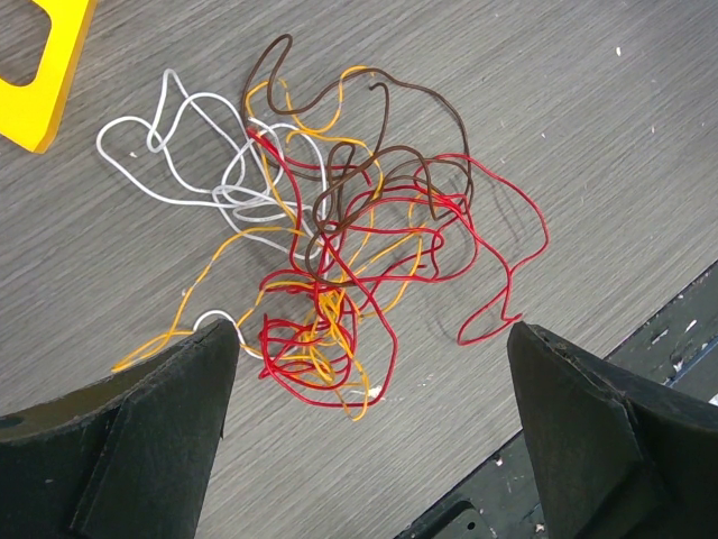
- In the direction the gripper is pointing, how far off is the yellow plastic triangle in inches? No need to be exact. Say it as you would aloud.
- four inches
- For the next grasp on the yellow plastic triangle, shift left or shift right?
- left
